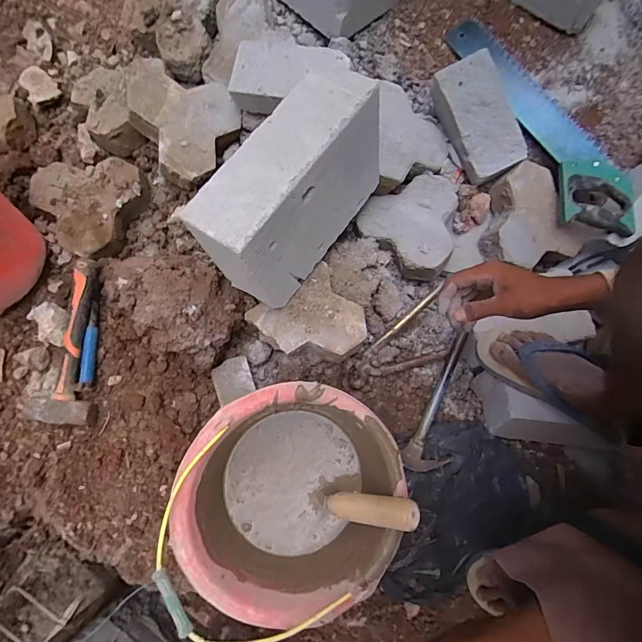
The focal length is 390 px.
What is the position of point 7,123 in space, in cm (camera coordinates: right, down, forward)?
(-60.2, -38.0, 75.6)

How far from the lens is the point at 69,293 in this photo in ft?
2.389

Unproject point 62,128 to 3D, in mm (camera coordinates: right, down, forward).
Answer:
(-539, -401, 820)

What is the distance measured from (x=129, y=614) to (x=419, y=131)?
113.1cm

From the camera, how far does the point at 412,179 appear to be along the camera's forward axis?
2.572 ft

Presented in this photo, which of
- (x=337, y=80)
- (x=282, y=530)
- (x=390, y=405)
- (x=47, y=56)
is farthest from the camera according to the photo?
(x=47, y=56)

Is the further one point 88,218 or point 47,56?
point 47,56

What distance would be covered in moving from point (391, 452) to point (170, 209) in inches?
23.53

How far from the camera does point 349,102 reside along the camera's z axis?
1.678ft

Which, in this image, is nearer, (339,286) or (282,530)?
(282,530)

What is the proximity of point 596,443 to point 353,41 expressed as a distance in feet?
2.821

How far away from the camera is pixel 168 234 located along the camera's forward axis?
0.750 metres

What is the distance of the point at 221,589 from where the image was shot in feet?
1.594

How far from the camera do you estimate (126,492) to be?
701 millimetres

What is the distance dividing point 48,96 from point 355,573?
104.3 cm

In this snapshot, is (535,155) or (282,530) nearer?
(282,530)

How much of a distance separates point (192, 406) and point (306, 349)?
8.70 inches

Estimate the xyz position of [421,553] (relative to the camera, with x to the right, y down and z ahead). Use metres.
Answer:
(0.171, 0.398, 0.673)

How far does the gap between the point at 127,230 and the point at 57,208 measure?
118 mm

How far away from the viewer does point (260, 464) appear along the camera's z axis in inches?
24.03

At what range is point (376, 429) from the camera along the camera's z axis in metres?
0.518

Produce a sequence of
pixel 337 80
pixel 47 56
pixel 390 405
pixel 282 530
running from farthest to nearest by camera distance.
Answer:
1. pixel 47 56
2. pixel 390 405
3. pixel 282 530
4. pixel 337 80

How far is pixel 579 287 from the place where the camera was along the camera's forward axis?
1.494 feet
